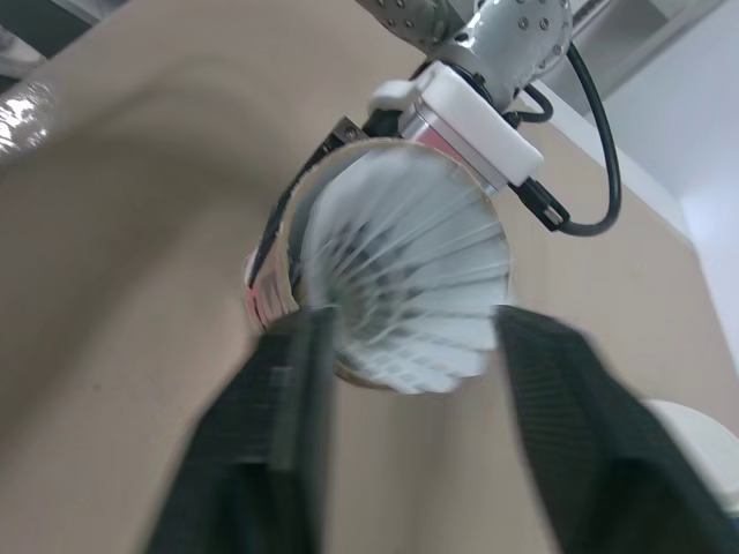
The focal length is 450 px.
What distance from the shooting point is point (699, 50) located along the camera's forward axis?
2.819 ft

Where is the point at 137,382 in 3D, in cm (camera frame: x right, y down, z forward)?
(-10.4, 4.6, 20.0)

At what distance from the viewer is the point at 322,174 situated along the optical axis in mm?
128

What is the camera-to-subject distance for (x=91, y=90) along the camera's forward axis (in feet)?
0.80

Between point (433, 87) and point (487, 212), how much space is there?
57 mm

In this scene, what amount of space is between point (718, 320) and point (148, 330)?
78.1cm

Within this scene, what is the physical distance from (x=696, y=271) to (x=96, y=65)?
32.71 inches

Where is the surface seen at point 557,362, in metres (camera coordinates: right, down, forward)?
(0.030, 0.014, 0.074)

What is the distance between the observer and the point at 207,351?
22.4 cm

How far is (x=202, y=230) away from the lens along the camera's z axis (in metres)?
0.25

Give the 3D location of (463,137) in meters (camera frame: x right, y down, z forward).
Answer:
(0.036, -0.055, 0.177)

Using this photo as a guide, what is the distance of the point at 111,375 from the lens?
0.639 ft

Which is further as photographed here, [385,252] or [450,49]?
[450,49]

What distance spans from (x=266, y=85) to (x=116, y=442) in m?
0.25

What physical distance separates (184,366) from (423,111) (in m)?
0.16

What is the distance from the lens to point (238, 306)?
0.798 ft

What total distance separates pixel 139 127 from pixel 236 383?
0.776 feet

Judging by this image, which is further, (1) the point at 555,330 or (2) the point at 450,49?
(2) the point at 450,49

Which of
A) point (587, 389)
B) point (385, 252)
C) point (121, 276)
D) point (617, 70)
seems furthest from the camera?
point (617, 70)

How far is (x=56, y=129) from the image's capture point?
22.4 centimetres

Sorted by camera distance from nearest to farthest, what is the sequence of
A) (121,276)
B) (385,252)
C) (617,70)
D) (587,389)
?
1. (587,389)
2. (385,252)
3. (121,276)
4. (617,70)

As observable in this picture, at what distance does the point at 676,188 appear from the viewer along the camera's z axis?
858mm
